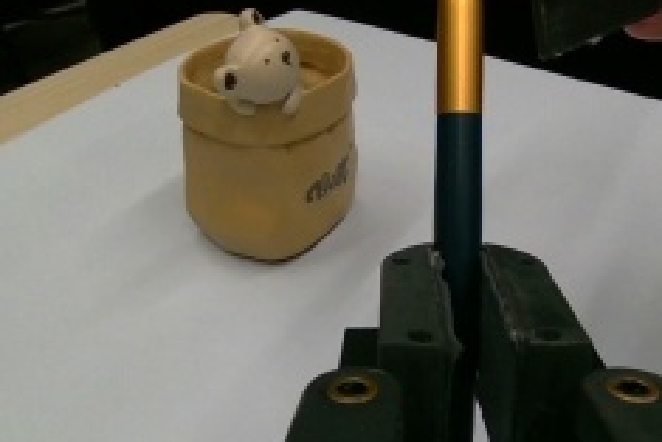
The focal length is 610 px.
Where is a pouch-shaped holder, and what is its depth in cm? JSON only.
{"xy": [269, 161], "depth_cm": 24.8}
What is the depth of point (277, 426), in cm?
22.1
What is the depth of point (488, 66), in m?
0.455
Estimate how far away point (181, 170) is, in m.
0.334
